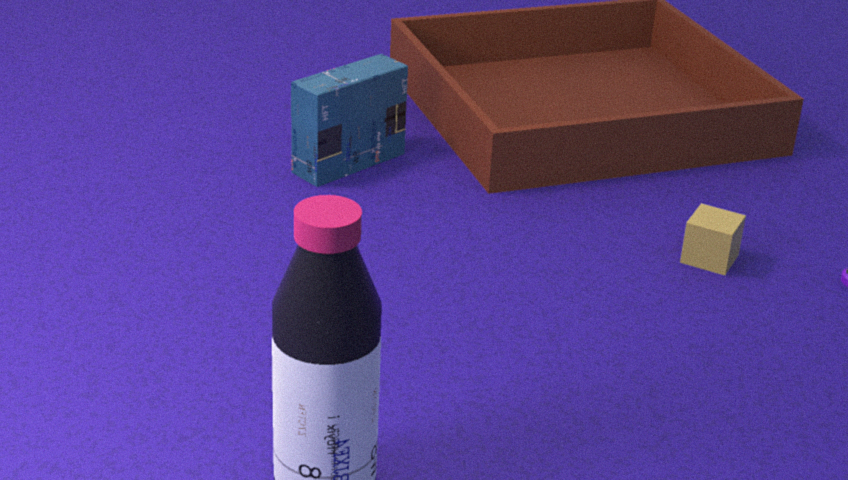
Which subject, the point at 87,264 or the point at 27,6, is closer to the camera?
the point at 87,264

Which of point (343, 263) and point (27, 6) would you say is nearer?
point (343, 263)

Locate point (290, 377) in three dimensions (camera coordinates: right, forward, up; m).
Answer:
(-0.061, 0.613, -0.063)

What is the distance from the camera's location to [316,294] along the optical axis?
0.593 m

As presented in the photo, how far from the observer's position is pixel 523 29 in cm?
116.5

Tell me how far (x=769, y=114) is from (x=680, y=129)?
2.98 inches

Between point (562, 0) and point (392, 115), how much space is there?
1.328 feet

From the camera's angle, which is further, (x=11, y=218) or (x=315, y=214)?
(x=11, y=218)

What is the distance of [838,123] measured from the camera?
1.097m

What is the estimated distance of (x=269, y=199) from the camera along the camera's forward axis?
940mm

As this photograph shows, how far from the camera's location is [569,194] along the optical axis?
0.967 meters

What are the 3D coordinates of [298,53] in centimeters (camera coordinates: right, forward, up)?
(-11.0, 117.6, 16.4)

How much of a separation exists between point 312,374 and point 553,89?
22.56 inches

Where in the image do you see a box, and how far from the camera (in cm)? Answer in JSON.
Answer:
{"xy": [348, 119], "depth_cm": 95.3}

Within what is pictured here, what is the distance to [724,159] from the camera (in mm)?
1020

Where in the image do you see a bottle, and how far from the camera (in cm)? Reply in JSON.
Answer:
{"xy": [326, 349], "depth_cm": 60.0}

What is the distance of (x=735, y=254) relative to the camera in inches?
35.04

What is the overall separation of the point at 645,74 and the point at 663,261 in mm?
316

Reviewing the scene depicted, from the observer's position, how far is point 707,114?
993mm
